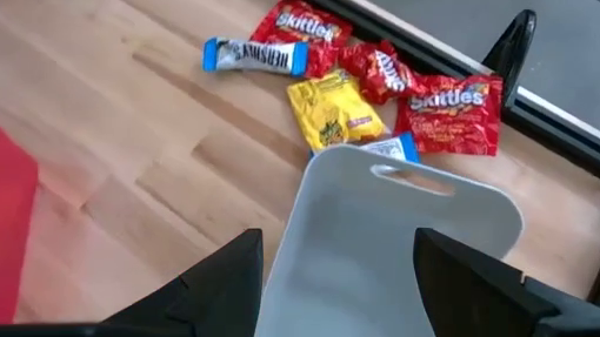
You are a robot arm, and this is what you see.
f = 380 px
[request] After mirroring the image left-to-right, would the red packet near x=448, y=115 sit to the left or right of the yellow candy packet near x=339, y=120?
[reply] left
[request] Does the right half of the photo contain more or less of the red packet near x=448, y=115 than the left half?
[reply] more
